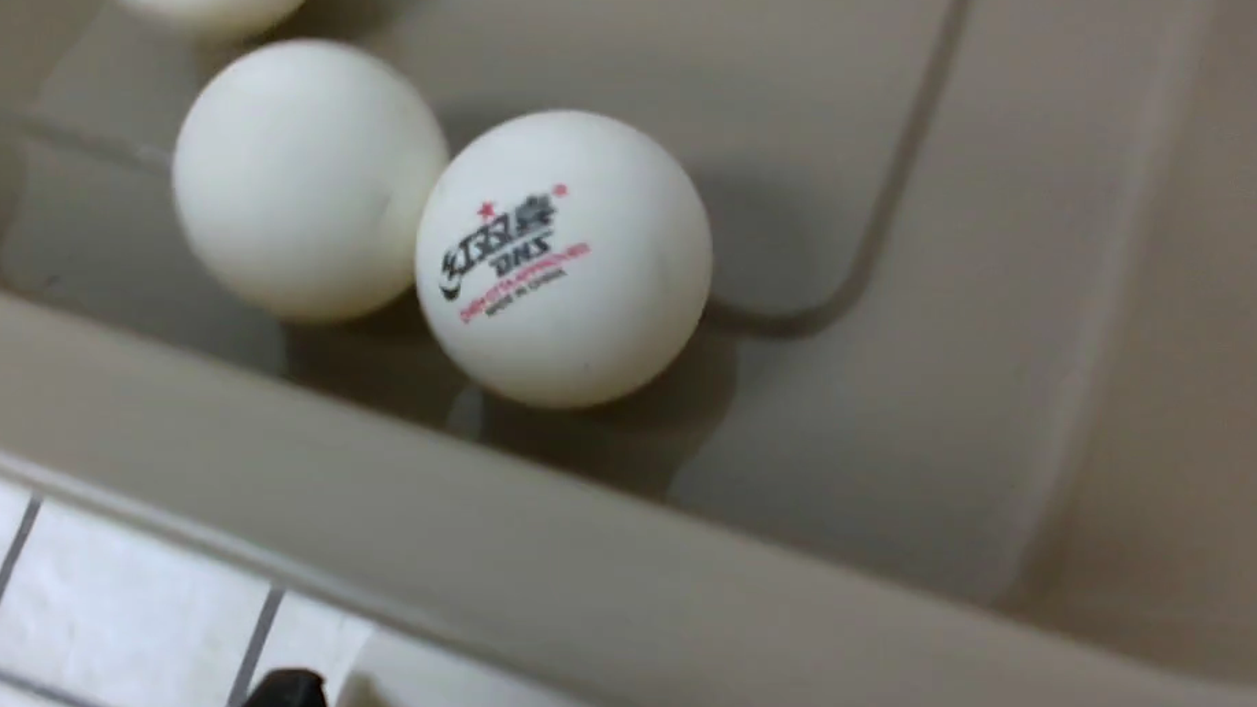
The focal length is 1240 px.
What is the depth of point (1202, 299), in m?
0.17
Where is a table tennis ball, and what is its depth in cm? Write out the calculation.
Location: (311, 148)
Endpoints: (266, 309), (342, 46)
Size in pixels = √((342 − 266)² + (309 − 46)²) = 274 px
Actual size ≈ 3.7 cm
Depth = focal length × actual size / size in pixels = 1240 × 3.7 / 274 = 16.7 cm
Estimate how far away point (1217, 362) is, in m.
0.15
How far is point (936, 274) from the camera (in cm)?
19.0
